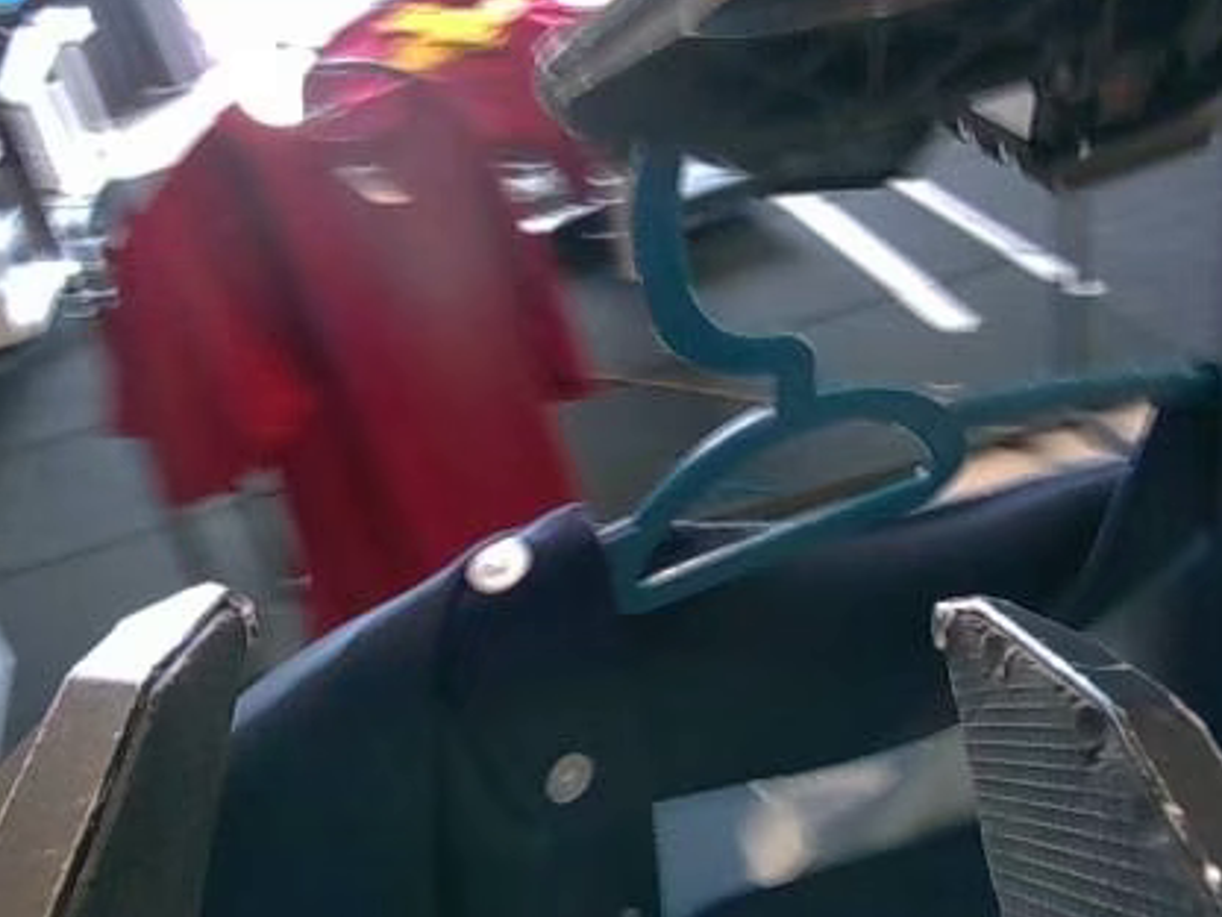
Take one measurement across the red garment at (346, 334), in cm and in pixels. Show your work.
Actual size ≈ 34.1 cm
Opposite edges: (149, 440), (524, 239)
Apparent size = √((524 - 149)² + (440 - 239)²) = 425 px
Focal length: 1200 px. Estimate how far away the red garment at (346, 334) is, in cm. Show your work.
Depth = focal length × actual size / apparent size = 1200 × 34.1 / 425 = 96.3 cm
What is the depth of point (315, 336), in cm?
91.4
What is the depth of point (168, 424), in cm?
91.8
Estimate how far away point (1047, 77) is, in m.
0.162
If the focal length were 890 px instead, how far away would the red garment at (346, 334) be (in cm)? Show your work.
Depth = focal length × actual size / apparent size = 890 × 34.1 / 425 = 71.4 cm
